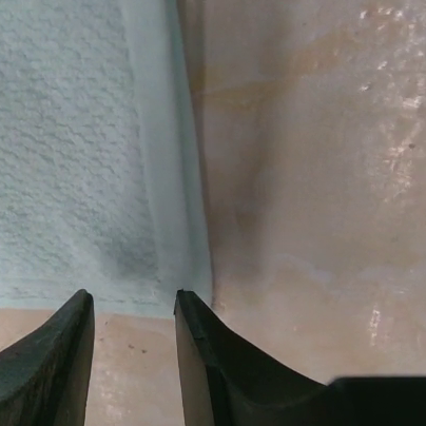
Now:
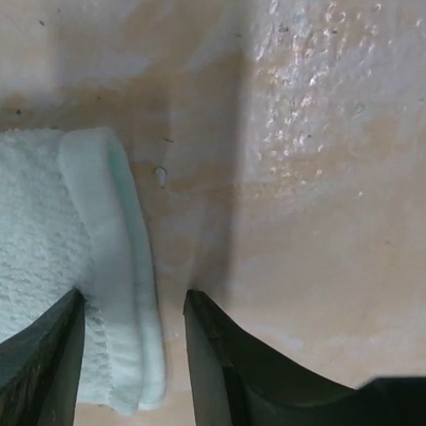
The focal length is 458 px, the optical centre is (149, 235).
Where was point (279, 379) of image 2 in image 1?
on the gripper
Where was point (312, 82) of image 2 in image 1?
out of view
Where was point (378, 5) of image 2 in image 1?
out of view
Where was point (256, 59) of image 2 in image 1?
out of view
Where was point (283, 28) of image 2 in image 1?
out of view
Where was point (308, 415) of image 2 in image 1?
on the gripper
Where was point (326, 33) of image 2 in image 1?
out of view
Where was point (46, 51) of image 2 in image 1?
out of view
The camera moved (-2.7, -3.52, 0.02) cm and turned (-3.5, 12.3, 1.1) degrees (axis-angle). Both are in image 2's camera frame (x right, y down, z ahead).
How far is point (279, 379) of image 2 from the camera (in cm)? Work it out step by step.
Match in image 1: it moves with the camera, so can't triangulate
Depth by eye ~ 7.6 cm
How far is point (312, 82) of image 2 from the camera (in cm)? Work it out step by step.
Match in image 1: out of view, so can't triangulate
Depth by eye ~ 10.9 cm
